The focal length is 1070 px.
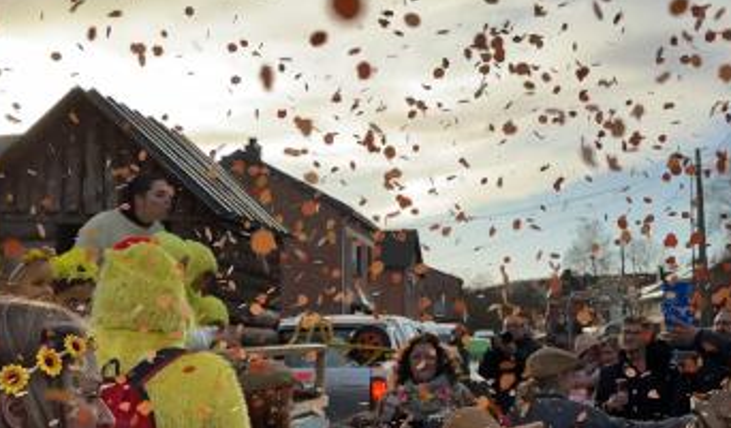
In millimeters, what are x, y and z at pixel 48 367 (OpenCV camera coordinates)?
(-759, 365, 2531)

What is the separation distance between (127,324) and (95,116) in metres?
22.9

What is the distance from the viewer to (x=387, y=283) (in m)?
72.3

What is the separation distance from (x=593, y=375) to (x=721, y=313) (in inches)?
161

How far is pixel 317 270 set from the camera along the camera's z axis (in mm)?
53970

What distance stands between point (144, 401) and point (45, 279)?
2267 mm

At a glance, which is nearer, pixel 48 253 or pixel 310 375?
pixel 48 253

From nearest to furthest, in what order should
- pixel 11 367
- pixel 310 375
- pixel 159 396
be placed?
1. pixel 11 367
2. pixel 159 396
3. pixel 310 375

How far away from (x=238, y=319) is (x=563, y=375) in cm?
1038

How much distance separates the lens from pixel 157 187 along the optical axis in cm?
598

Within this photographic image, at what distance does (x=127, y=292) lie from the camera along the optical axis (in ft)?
11.8

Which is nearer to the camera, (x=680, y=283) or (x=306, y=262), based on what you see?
(x=680, y=283)

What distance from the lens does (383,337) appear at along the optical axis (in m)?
16.6

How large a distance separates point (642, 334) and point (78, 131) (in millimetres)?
18428

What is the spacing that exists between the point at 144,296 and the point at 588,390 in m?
5.88

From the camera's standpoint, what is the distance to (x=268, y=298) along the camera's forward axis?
24037 mm

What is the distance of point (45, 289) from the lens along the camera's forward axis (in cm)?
525

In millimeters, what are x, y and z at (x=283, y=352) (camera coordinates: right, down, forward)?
(-844, 1411, 10920)

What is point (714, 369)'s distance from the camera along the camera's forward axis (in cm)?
975

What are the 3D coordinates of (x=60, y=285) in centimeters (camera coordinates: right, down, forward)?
(-157, 37, 547)

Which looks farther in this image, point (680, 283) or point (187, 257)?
point (680, 283)

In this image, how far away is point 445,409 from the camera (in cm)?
806

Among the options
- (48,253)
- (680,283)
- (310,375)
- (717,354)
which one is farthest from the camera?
(680,283)
